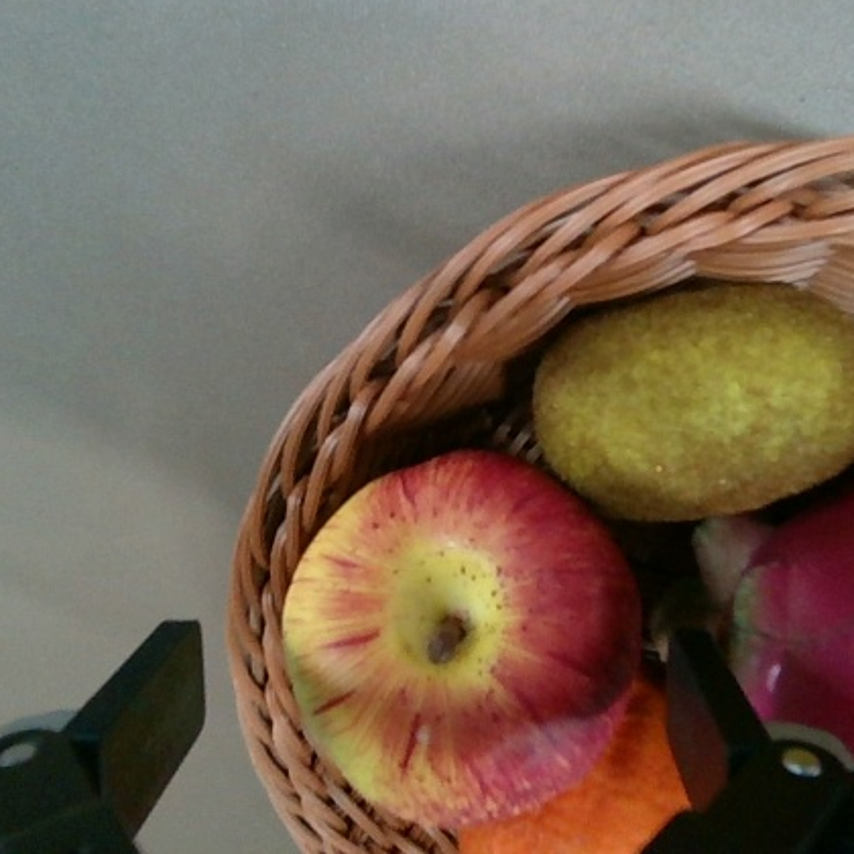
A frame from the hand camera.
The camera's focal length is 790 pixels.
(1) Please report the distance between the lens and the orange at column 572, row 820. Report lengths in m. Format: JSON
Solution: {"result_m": 0.155}
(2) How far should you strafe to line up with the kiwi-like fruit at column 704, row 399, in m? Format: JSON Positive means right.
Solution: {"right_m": 0.050}
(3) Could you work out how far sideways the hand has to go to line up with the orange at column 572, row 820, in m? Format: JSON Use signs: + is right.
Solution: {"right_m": 0.027}
